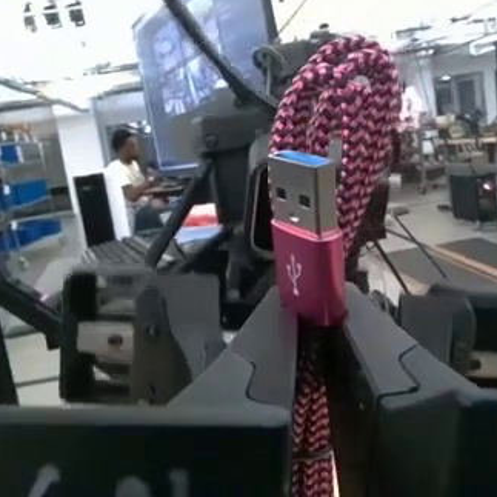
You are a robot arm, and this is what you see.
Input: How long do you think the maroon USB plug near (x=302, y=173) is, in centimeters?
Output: 3.1 centimeters.
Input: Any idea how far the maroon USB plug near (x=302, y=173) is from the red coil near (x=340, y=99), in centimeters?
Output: 2.0 centimeters.
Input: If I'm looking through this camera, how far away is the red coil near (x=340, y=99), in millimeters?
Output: 98 millimeters.
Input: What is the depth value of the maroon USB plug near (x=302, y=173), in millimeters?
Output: 89 millimeters.
